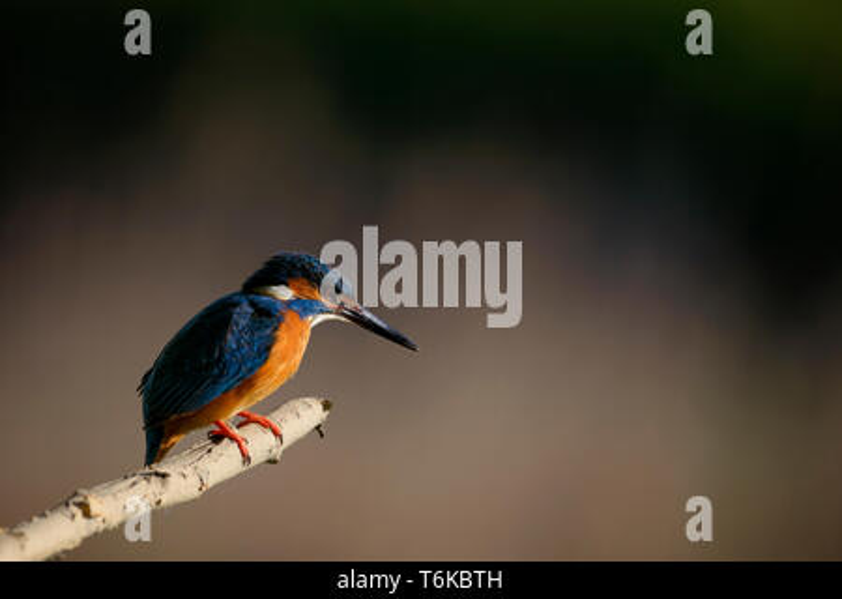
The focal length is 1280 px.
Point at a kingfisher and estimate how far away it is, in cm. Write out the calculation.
Location: (246, 350)
Edges: (145, 429), (341, 277)
Size in the image = √((341 - 145)² + (429 - 277)²) = 248 px
Real size ≈ 11.0 cm
Distance = focal length · real size / size in the image = 1280 · 11.0 / 248 = 56.8 cm
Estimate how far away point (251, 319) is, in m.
0.570
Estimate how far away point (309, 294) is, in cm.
58.2
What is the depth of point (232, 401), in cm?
56.3
